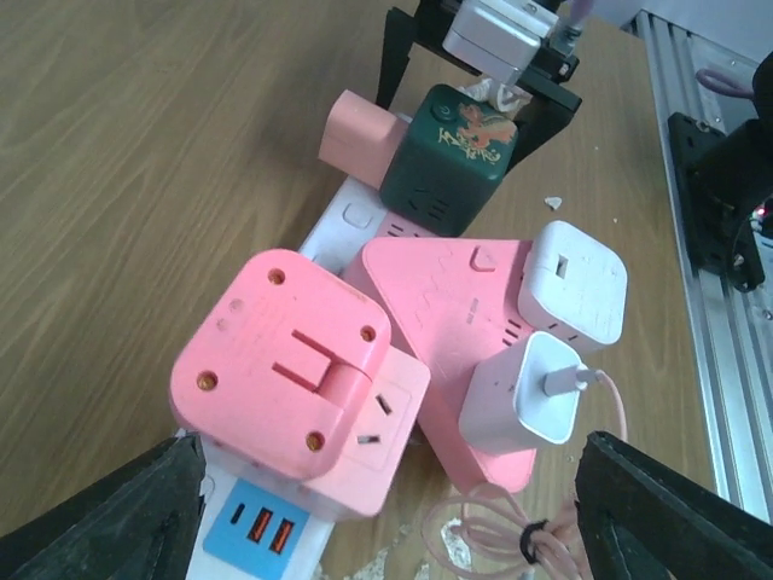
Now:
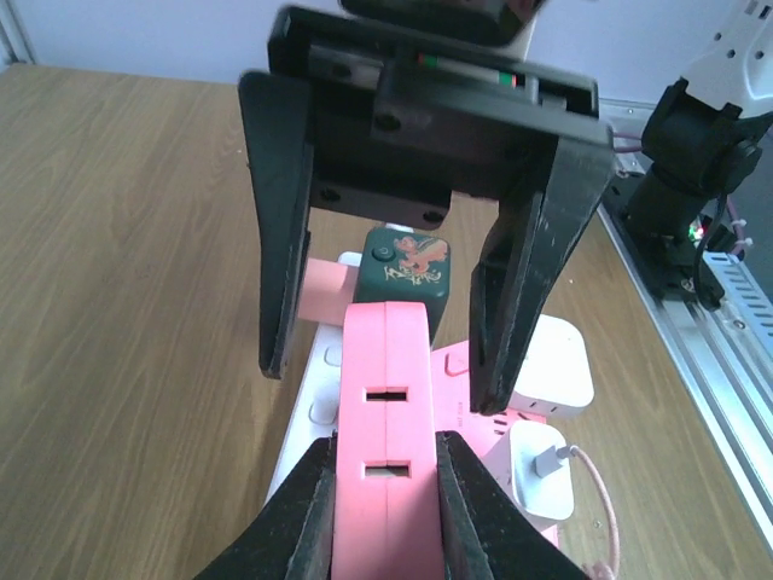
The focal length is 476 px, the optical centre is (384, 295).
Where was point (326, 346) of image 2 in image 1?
[349, 201]
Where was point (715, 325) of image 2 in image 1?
[742, 309]
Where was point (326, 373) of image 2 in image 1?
[340, 229]
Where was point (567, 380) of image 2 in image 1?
[598, 312]
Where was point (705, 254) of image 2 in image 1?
[757, 236]
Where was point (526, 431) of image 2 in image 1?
[546, 344]
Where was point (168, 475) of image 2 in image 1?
[148, 286]
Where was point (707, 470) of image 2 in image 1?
[687, 440]
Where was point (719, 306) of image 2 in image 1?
[753, 291]
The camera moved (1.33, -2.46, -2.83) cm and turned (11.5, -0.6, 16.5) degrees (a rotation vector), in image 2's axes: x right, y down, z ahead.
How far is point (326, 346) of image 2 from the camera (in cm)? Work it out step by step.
In image 1: (349, 201)
Lens distortion: small
Corrected for the turn = (349, 201) rotated by (-11.5, 0.6, -16.5) degrees = (343, 309)
Parallax in y = 309 - 346 = -37 px
Pixels from centre = 309 - 295 = 14 px
Depth = (focal length * move down - pixels from centre * move ahead) / parallax = (476 * (-2.46) - 14 * (-2.83)) / (-37) = (-1170.96 - (-39.62)) / (-37) = -1131.34 / (-37) = 30.6 cm
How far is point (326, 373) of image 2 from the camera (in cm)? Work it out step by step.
In image 1: (340, 229)
Lens distortion: small
Corrected for the turn = (340, 229) rotated by (-11.5, 0.6, -16.5) degrees = (342, 338)
Parallax in y = 338 - 373 = -35 px
Pixels from centre = 338 - 295 = 43 px
Depth = (focal length * move down - pixels from centre * move ahead) / parallax = (476 * (-2.46) - 43 * (-2.83)) / (-35) = (-1170.96 - (-121.69)) / (-35) = -1049.27 / (-35) = 30.0 cm
